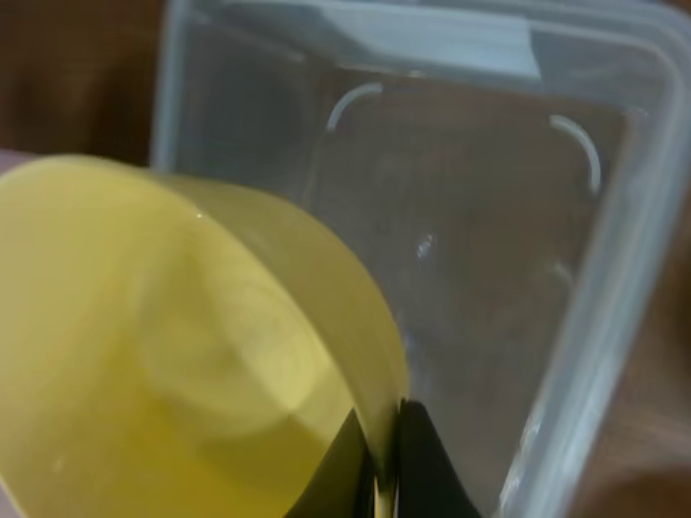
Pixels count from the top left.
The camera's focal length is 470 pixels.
If I'm looking through this camera, how far away is the surface at [157, 340]?
[A] 69.7 centimeters
[B] 14.8 centimeters
[C] 32.1 centimeters
Answer: [B] 14.8 centimeters
Range to the surface at [161, 423]?
[A] 14.7 centimeters
[B] 24.2 centimeters
Answer: [A] 14.7 centimeters
Work out how far the surface at [134, 394] is from the camera's viewpoint.
[A] 14.7 centimeters
[B] 9.5 centimeters
Answer: [A] 14.7 centimeters
Determine whether the surface at [399, 432] is positioned at a distance of less than 5 centimeters from the camera.
[A] No
[B] Yes
Answer: [A] No
Compute the depth of the surface at [172, 455] in camera coordinates.
[A] 7.3 centimeters
[B] 3.7 centimeters
[C] 14.5 centimeters
[D] 1.9 centimeters
Answer: [C] 14.5 centimeters
